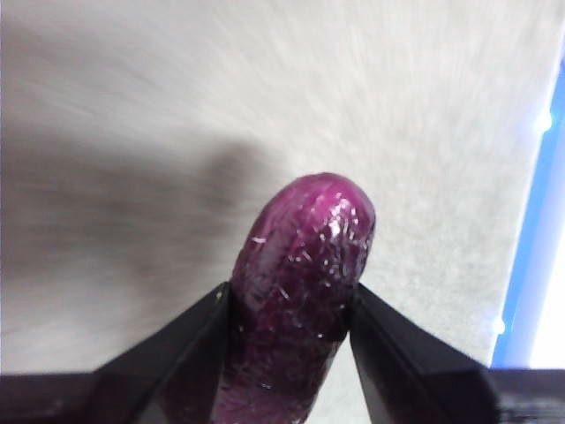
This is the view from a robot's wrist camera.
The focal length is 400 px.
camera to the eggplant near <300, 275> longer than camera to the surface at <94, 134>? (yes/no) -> no
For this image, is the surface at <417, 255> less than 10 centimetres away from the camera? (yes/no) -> no
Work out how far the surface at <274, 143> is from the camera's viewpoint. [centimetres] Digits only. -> 20.0
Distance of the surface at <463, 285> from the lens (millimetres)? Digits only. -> 215
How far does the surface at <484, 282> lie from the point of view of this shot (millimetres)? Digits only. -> 216
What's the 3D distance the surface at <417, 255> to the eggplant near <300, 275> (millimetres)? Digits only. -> 125
